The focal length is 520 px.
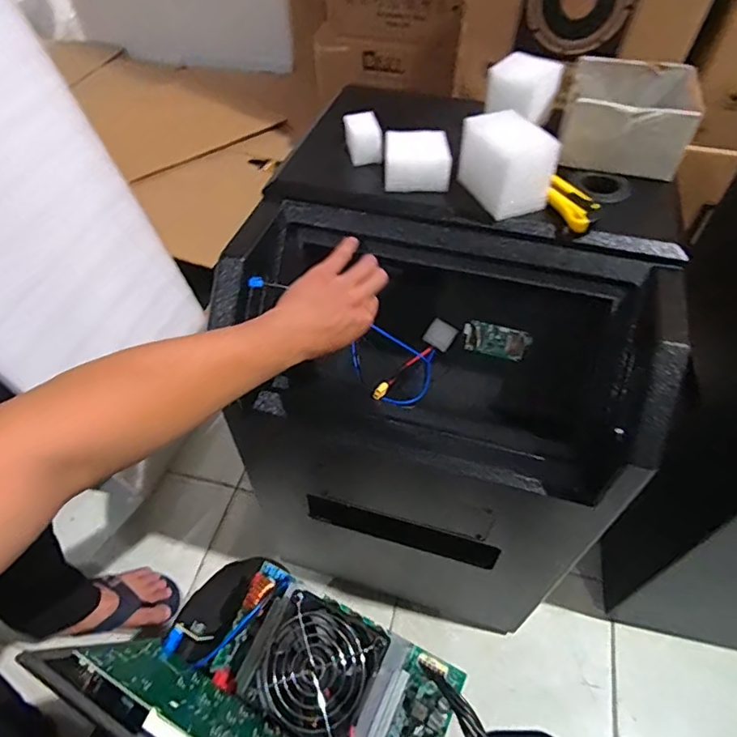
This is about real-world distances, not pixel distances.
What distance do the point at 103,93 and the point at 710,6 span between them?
171.8 cm

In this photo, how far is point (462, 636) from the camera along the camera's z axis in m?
0.957

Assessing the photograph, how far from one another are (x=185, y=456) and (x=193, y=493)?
0.362 feet

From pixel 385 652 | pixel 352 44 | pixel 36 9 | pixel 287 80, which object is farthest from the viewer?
pixel 36 9

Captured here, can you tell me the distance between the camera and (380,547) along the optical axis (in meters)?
0.996

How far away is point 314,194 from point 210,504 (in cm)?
80.1

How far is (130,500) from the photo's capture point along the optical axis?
1159 mm

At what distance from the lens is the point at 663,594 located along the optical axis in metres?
0.914

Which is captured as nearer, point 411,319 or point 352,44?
point 411,319

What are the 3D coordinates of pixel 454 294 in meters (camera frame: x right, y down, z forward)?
(0.114, -0.098, 0.686)

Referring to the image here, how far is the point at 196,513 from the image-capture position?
114.0 cm

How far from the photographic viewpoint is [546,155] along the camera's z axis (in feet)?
1.645

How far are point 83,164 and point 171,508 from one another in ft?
2.331

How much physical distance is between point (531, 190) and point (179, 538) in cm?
98.4

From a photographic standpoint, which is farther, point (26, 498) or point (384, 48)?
point (384, 48)

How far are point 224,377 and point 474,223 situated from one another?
0.311m

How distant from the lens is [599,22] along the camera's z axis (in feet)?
2.953

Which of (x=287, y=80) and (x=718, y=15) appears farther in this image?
(x=287, y=80)

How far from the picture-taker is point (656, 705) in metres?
0.897

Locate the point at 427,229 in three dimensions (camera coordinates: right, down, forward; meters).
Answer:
(0.064, -0.152, 0.569)

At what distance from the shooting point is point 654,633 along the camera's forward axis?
0.964 meters

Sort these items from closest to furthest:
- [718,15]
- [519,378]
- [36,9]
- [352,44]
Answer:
[519,378]
[718,15]
[352,44]
[36,9]

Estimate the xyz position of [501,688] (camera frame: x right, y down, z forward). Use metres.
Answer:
(0.234, 0.562, 0.914)
